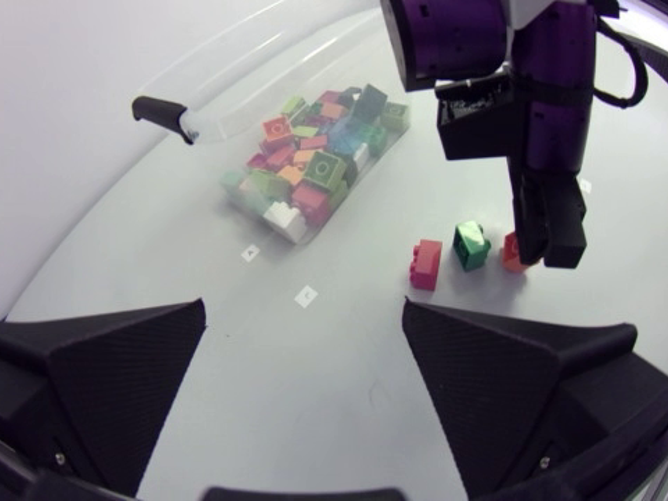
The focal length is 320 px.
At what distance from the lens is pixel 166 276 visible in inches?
13.32

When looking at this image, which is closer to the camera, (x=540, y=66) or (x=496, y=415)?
(x=496, y=415)

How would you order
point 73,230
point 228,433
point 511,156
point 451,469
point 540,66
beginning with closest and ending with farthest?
point 540,66, point 511,156, point 451,469, point 228,433, point 73,230

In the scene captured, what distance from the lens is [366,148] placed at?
0.32 meters

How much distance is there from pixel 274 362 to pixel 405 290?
5.13 inches

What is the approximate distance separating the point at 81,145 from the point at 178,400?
1.553 feet

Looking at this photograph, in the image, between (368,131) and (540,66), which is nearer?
(540,66)

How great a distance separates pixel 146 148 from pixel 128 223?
19.8cm

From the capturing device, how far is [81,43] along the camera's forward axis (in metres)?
0.31

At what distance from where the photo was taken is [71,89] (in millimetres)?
341

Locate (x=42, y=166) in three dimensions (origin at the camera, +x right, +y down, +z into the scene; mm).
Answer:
(-506, -138, 360)

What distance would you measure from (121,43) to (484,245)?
61.7 cm

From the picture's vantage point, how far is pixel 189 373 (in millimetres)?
267

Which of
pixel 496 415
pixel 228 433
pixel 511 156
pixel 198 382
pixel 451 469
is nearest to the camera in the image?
pixel 496 415

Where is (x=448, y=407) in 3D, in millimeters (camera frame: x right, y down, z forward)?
(33, 45, 78)

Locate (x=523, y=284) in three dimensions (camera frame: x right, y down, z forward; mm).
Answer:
(172, 33, 247)

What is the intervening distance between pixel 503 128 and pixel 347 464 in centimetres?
25.3

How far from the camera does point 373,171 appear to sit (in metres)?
0.35

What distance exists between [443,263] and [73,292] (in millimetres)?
509

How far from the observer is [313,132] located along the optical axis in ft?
0.78

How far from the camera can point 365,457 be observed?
20.5 centimetres

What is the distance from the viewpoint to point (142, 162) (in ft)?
1.65

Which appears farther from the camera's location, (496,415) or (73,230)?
(73,230)
